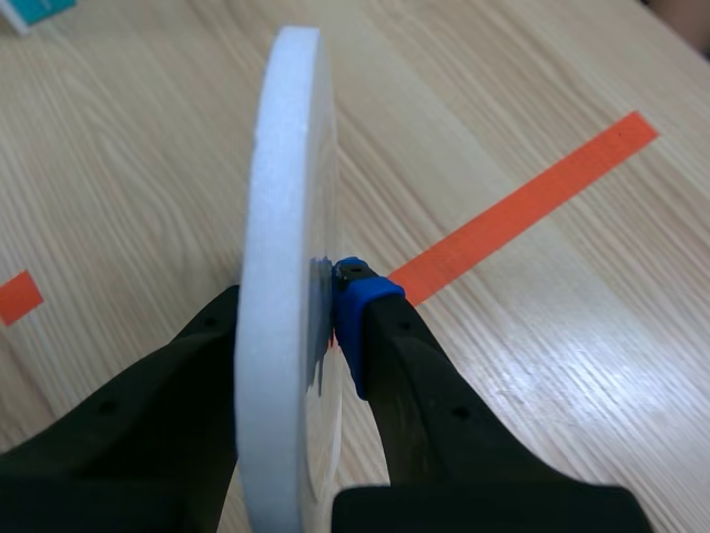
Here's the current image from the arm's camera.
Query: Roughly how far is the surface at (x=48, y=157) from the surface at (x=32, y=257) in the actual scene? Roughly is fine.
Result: 6 centimetres
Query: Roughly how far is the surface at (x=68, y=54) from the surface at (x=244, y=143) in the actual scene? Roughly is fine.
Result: 13 centimetres
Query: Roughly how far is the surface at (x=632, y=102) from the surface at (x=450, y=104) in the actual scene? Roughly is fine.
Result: 11 centimetres
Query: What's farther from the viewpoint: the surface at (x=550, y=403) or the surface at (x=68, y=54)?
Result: The surface at (x=68, y=54)
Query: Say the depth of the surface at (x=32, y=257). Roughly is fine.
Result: 21 centimetres
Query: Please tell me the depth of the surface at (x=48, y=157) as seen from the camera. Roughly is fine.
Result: 23 centimetres
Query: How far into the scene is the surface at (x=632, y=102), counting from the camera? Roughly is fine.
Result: 25 centimetres
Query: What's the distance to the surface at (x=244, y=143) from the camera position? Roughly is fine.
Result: 24 centimetres
